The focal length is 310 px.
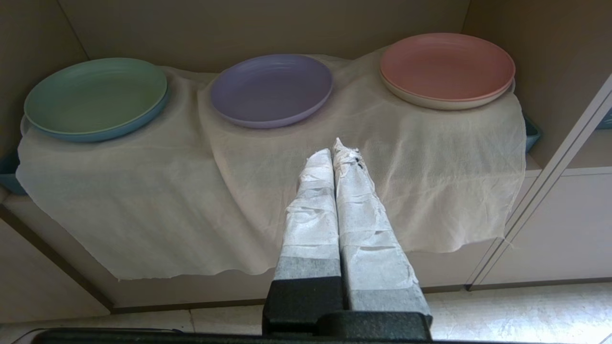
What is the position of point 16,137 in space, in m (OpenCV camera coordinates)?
(-0.457, -0.057, 0.477)

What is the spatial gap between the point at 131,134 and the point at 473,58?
1.846 feet

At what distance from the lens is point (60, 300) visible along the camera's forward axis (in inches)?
25.04

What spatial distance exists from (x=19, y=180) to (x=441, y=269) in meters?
0.765

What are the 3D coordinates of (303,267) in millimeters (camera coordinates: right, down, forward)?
(-1, 23, 75)

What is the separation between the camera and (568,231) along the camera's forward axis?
588mm

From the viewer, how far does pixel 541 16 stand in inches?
17.42

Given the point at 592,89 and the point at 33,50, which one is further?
the point at 33,50

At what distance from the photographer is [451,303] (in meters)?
0.736

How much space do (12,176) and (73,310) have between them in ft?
1.355

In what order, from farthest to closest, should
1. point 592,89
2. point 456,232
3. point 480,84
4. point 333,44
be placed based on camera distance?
point 333,44, point 456,232, point 480,84, point 592,89

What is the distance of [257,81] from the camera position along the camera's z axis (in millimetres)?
540

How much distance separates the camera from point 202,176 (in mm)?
426

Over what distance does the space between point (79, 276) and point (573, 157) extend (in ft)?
2.864

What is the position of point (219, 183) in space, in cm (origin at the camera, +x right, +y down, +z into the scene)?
(-12.4, 1.4, 43.2)

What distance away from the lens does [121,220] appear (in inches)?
18.47

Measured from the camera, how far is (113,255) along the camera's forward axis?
0.530 metres

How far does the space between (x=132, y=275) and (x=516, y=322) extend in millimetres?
834

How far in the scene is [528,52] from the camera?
1.542 ft

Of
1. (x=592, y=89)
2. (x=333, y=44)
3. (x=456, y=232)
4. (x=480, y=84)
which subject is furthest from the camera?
(x=333, y=44)

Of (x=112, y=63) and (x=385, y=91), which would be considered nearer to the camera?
(x=385, y=91)

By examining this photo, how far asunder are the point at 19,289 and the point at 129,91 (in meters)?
0.449

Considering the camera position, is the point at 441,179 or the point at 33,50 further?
the point at 33,50
